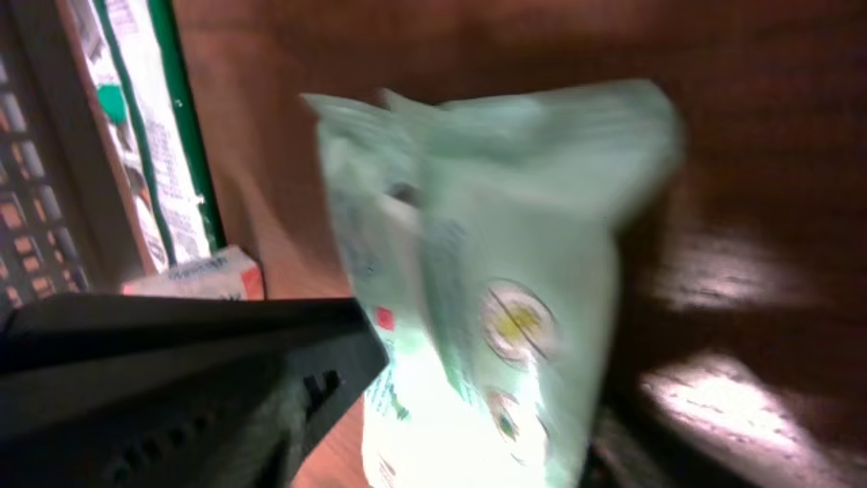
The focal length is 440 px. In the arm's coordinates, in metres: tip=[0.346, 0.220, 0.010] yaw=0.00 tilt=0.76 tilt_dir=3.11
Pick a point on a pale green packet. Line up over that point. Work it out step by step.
Pale green packet: pixel (546, 163)
Going straight down, the gripper lands at: (446, 389)
Offset right in the picture ≈ 0.013 m
Offset up in the picture ≈ 0.052 m
Picture right, in the arm's axes = (cos(yaw), sin(yaw)) = (cos(0.00), sin(0.00)) = (1.000, 0.000)
Picture up, in the arm's axes = (-sin(yaw), cos(yaw)) = (0.000, 1.000)
Move = offset right × picture right + offset up × picture up = 0.013 × (1.000, 0.000) + 0.052 × (0.000, 1.000) = (0.013, 0.052) m
Goal = tip + move = (0.346, 0.220) + (0.013, 0.052) = (0.359, 0.272) m
Length of the move = √(0.013² + 0.052²) = 0.054 m
Lined up before moving (within 0.02 m)? 0.054 ≥ 0.02, so no
